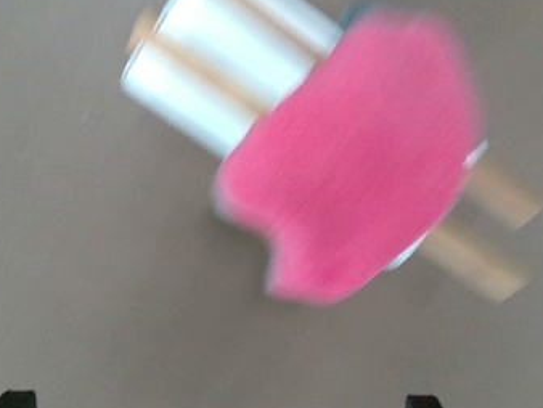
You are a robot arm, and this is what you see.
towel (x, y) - (362, 155)
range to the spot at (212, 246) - 43 cm
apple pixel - No apple visible
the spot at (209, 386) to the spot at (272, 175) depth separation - 17 cm
